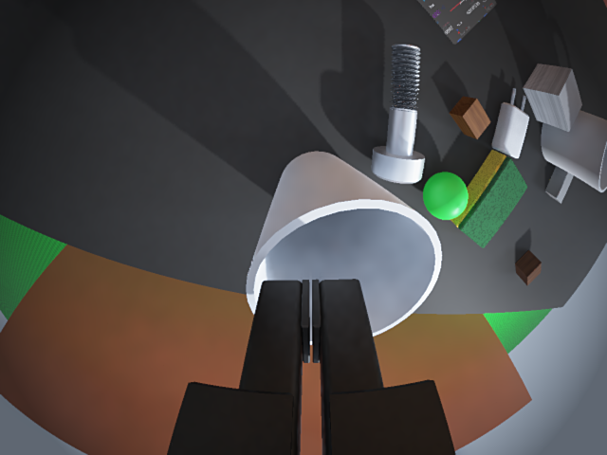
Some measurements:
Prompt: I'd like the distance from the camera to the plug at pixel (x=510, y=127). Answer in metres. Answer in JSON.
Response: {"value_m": 0.145}

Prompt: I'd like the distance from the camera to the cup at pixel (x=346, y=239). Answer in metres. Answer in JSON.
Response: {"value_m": 0.166}

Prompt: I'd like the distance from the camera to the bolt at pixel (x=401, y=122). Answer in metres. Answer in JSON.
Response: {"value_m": 0.135}

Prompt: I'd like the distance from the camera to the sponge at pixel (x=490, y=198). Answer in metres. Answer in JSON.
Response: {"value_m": 0.171}

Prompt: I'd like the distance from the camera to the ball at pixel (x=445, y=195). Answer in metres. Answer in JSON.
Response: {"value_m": 0.158}

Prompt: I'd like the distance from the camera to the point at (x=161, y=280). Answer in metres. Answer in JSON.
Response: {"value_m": 0.584}

